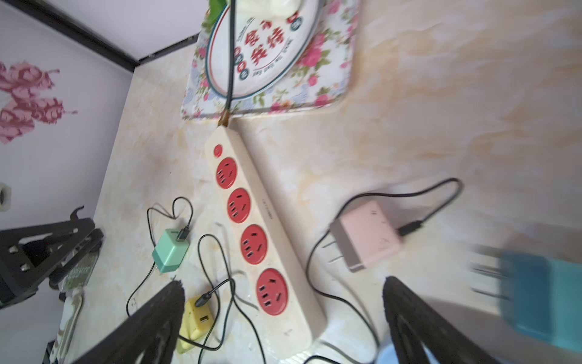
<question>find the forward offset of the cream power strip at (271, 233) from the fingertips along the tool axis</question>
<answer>9.9 cm.</answer>
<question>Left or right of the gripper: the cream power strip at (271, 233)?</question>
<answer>Left.</answer>
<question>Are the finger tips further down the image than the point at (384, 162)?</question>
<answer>Yes.</answer>
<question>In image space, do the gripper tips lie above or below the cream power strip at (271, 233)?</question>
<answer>Below.</answer>
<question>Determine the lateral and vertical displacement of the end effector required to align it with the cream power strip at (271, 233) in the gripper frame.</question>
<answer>Left: 1.4 cm; down: 5.5 cm.</answer>
